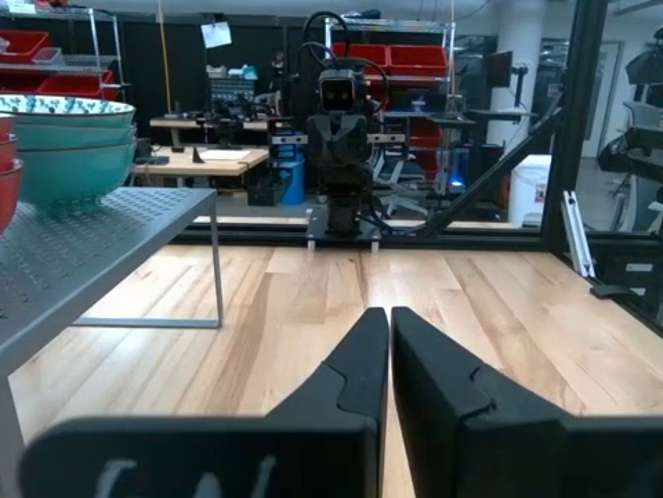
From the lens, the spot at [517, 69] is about 12.8 ft away.
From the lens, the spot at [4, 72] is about 15.5 ft away.
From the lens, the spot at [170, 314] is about 1.8 ft away.
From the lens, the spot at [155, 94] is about 15.4 ft away.
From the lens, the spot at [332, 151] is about 1.8 ft away.
